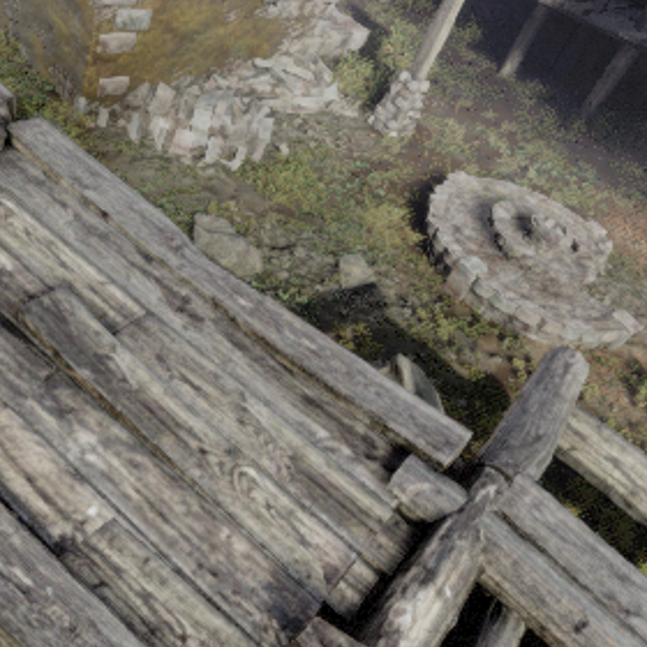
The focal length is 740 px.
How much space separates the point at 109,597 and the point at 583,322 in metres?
10.2

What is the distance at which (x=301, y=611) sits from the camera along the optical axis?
391 cm

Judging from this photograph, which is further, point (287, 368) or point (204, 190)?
point (204, 190)

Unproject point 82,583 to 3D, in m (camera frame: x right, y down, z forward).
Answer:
(-1.17, 1.25, 3.47)

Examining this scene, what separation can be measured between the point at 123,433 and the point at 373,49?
1635 centimetres

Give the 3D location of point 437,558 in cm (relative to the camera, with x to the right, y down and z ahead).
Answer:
(61, 130, 426)

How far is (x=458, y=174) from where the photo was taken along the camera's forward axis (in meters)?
14.3

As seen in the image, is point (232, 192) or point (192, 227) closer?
point (192, 227)

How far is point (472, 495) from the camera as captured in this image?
466cm

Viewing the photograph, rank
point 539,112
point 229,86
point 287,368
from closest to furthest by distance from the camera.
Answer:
1. point 287,368
2. point 229,86
3. point 539,112

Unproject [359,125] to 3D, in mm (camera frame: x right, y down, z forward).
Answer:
(689, -4236, 15893)

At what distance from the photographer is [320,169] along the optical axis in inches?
555

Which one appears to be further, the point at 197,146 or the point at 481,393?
the point at 197,146

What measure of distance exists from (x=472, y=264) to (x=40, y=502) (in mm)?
9445

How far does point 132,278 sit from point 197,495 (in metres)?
1.80

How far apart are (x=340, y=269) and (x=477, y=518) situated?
7.69 metres

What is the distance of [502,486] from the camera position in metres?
4.80

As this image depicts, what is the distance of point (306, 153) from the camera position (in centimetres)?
1424

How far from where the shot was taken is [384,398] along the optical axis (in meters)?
5.06

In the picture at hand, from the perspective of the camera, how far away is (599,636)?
4344 millimetres

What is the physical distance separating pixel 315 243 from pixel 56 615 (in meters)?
9.35

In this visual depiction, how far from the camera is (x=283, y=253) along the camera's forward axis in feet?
39.0

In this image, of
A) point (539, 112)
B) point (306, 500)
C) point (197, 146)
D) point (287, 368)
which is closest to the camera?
point (306, 500)
